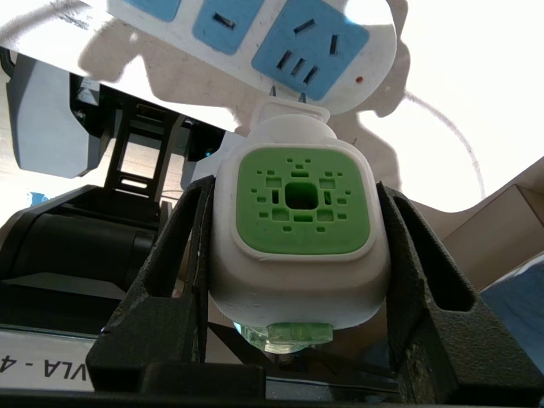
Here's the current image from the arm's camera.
How much distance separates the camera from the spot at 434,102, in inches? Answer: 7.5in
Is the spot at 428,134 farther from the camera than the spot at 321,297? (yes/no) Answer: yes
Which is further into the scene, the spot at 364,251 or the spot at 126,71? Answer: the spot at 126,71
closer one? the spot at 247,45 / the spot at 213,275 Answer: the spot at 213,275
Checking: how far is the spot at 213,275 from the spot at 126,71, in inches? Answer: 5.2in
Distance of the spot at 247,45 relative to the spot at 434,102, in inches? Answer: 4.2in
